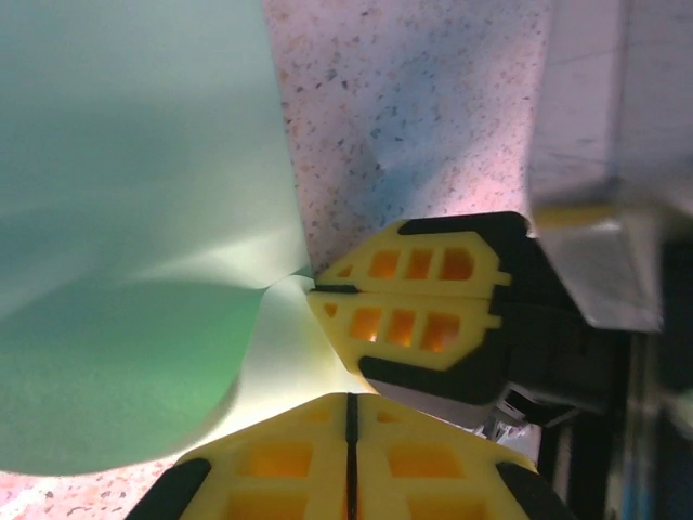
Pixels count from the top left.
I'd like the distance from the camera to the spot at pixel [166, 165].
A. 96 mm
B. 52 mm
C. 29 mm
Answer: A
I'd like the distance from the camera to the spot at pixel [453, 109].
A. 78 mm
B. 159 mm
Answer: B
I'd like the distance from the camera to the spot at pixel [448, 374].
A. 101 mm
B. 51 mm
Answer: A
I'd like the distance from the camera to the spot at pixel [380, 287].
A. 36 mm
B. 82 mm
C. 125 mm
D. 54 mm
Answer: C
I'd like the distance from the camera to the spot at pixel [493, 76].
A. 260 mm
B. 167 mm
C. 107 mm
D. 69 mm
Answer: B
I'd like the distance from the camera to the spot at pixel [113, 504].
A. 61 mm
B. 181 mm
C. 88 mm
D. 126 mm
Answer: D
